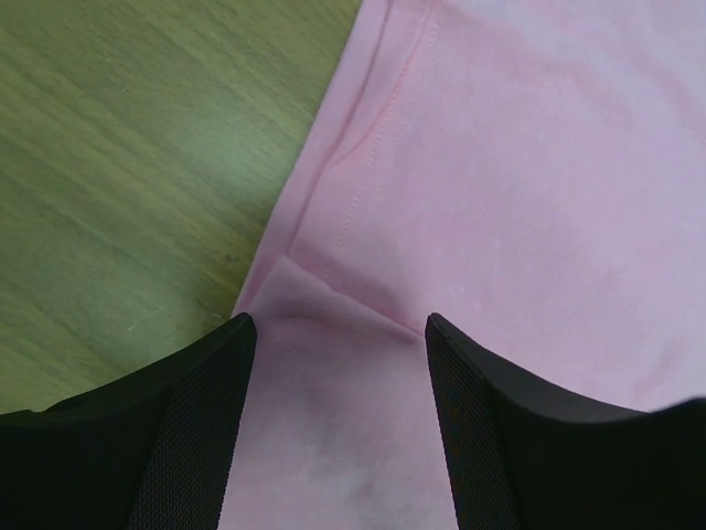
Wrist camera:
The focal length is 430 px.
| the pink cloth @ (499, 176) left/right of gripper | Right |
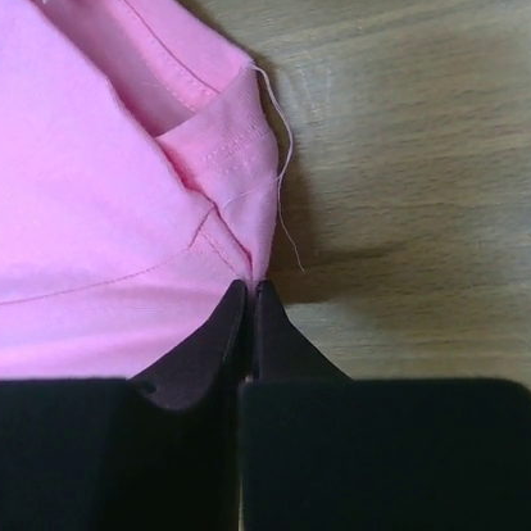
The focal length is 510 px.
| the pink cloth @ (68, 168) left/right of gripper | Left |
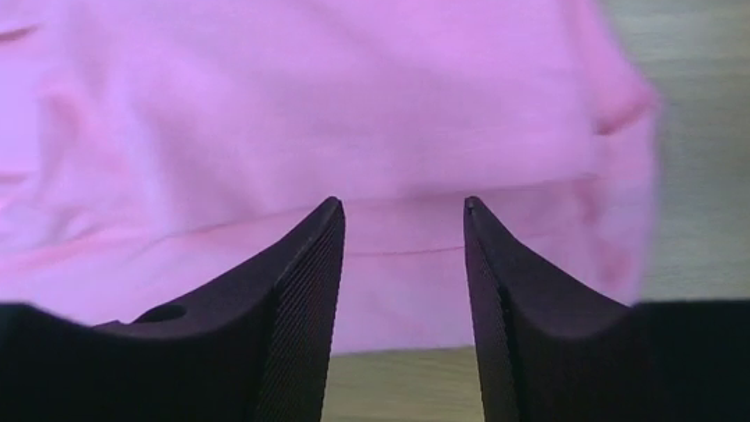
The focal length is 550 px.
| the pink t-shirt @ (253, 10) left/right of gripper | Left |
